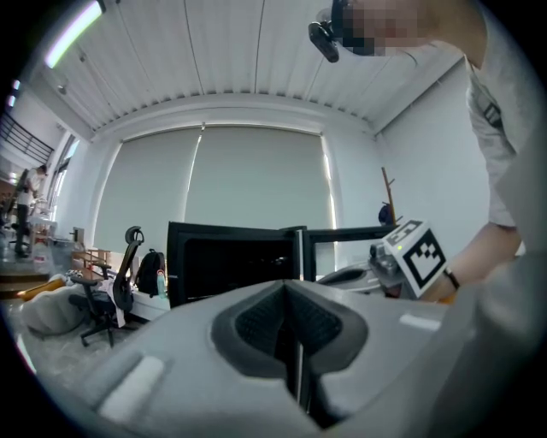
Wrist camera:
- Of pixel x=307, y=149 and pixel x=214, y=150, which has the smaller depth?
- Pixel x=214, y=150
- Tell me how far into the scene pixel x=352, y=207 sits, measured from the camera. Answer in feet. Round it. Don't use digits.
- Five feet
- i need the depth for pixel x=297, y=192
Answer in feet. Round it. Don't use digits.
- Five feet
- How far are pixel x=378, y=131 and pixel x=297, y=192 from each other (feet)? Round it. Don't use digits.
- Seven feet
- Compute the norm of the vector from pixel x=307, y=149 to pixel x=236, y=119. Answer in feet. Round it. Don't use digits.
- Four feet
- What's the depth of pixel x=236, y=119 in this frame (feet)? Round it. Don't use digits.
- Five feet
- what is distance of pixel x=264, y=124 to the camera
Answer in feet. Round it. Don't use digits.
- Six feet
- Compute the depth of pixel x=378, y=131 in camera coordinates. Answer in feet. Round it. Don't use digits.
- Six feet
